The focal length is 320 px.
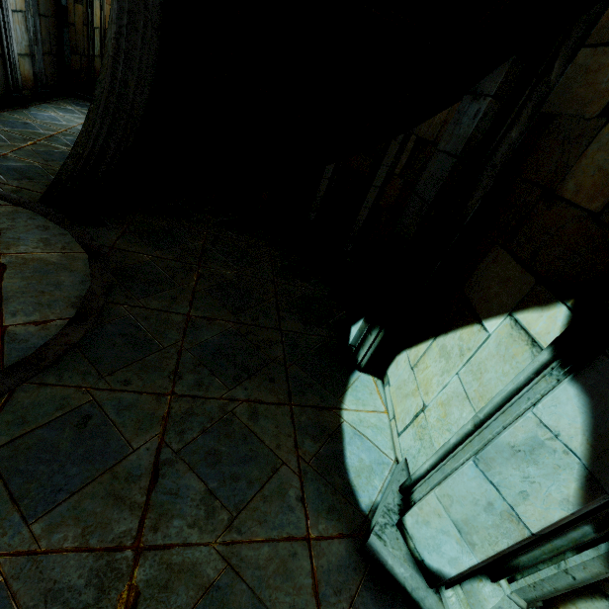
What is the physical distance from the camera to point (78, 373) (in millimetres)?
2229

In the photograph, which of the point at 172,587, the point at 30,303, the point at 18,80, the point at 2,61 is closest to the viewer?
the point at 172,587

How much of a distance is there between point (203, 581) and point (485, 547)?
140cm

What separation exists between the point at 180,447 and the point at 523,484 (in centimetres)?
190

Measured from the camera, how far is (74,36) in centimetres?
767

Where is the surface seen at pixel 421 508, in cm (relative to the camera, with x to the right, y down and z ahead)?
(68, 118, 183)

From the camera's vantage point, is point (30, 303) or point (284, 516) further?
point (30, 303)

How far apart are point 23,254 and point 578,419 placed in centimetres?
420

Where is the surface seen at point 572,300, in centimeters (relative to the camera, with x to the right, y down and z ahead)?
(130, -2, 155)

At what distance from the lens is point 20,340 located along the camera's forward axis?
227 centimetres

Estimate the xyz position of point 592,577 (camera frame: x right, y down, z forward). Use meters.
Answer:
(1.20, 1.14, 1.33)

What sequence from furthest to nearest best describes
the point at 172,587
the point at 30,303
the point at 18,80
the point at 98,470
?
the point at 18,80
the point at 30,303
the point at 98,470
the point at 172,587

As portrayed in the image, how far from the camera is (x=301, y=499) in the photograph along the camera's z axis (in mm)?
2063

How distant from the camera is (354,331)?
125 inches

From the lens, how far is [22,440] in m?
1.80

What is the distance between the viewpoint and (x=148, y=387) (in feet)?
7.64

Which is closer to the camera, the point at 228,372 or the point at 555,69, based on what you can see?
the point at 555,69

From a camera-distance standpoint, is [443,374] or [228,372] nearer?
[443,374]

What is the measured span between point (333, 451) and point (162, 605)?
4.38 feet

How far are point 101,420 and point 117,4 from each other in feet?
8.97

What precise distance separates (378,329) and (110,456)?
2.29 m

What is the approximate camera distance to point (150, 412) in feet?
7.15

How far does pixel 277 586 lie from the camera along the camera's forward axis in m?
1.67
